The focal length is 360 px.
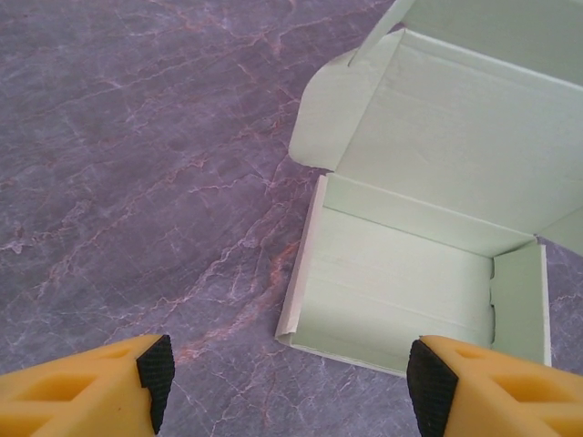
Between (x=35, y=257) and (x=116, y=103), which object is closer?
(x=35, y=257)

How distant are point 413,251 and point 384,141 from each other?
101 millimetres

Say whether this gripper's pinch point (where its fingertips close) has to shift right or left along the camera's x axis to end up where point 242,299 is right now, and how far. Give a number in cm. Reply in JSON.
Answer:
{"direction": "left", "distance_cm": 3.0}

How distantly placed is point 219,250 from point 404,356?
13.9 centimetres

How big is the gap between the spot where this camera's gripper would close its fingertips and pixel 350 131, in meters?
0.13

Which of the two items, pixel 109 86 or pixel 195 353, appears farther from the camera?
pixel 109 86

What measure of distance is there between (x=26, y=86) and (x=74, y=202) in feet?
0.35

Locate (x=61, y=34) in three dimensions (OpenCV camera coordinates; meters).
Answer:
(-0.181, -0.149, 0.285)

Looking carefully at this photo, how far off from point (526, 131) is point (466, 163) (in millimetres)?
32

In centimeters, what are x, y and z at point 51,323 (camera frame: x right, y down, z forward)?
(-13.9, 6.1, 20.9)

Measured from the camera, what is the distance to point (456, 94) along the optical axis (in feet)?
0.53

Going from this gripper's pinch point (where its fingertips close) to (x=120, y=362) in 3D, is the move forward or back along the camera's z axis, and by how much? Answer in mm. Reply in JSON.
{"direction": "back", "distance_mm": 21}

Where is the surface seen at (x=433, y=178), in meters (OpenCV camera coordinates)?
(0.085, -0.023, 0.207)

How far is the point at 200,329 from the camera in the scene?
22.0 cm

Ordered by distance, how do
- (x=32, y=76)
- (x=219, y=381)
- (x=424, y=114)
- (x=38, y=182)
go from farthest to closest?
(x=32, y=76), (x=38, y=182), (x=219, y=381), (x=424, y=114)

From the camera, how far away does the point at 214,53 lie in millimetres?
301

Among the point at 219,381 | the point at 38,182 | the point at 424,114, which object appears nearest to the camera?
the point at 424,114

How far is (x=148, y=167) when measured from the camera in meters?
0.25

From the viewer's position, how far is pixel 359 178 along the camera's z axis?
0.728ft

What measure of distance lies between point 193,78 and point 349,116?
0.17m

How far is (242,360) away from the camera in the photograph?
0.712ft

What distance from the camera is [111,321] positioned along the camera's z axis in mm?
214

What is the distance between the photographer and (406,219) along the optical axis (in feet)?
0.82

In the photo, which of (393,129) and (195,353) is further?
(195,353)

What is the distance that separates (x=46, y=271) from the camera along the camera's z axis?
0.22 metres

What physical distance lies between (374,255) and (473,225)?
6.7 cm

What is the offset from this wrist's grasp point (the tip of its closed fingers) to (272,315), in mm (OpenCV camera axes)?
(-10, 27, 136)
